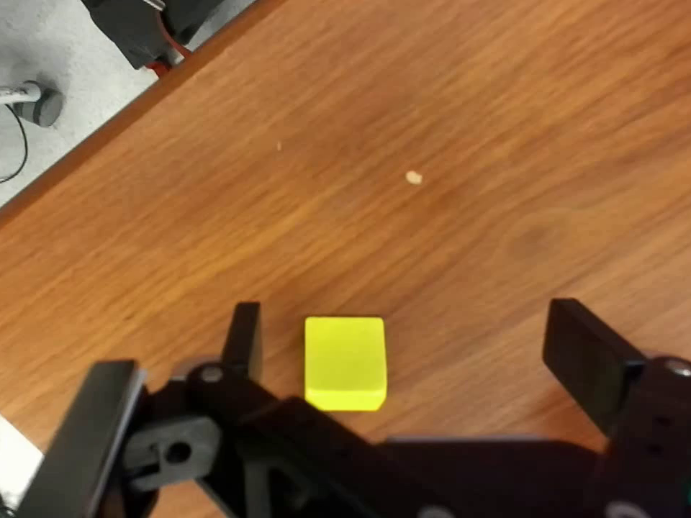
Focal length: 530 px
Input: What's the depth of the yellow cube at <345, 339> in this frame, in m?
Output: The yellow cube at <345, 339> sits about 0.201 m away.
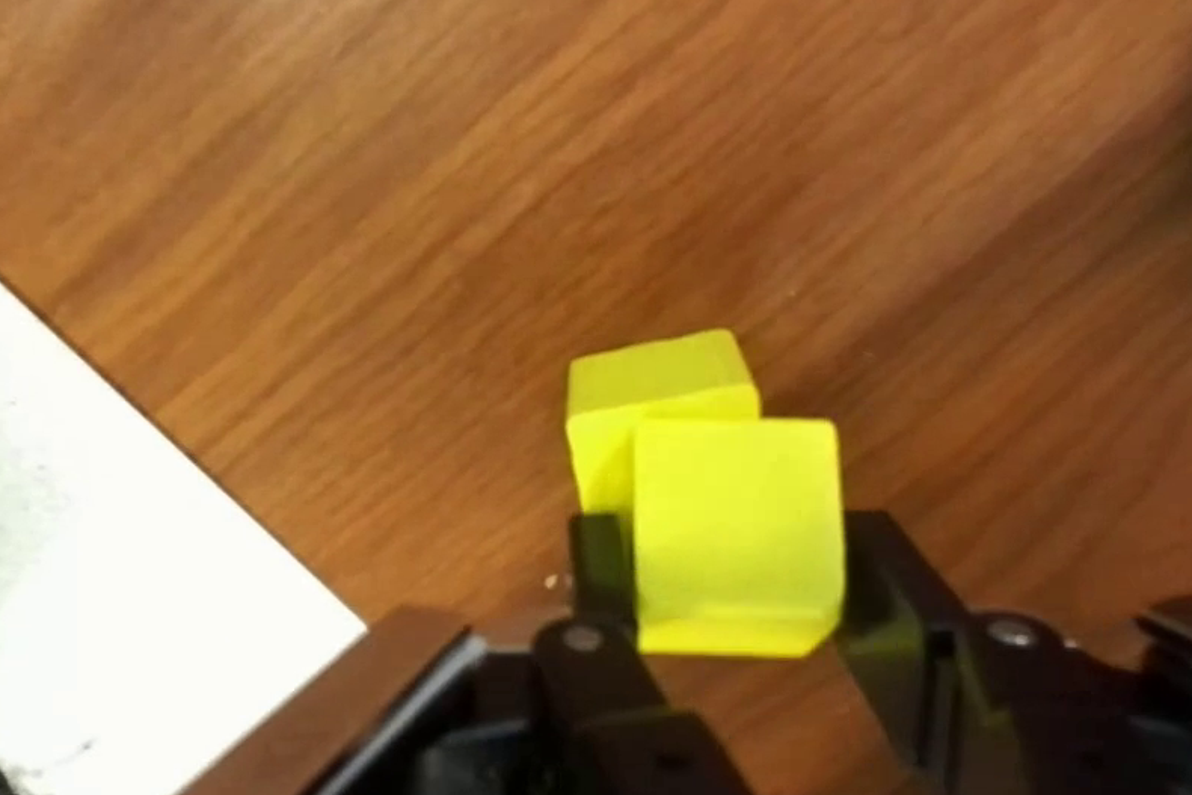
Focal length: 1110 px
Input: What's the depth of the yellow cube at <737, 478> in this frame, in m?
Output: The yellow cube at <737, 478> sits about 0.164 m away.
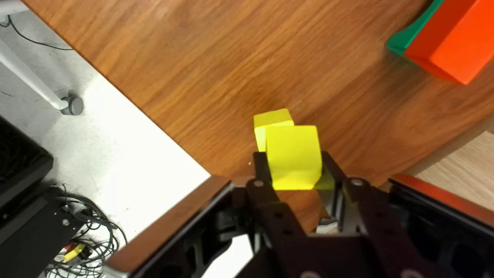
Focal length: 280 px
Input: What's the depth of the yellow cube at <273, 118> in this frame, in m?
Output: The yellow cube at <273, 118> sits about 0.217 m away.
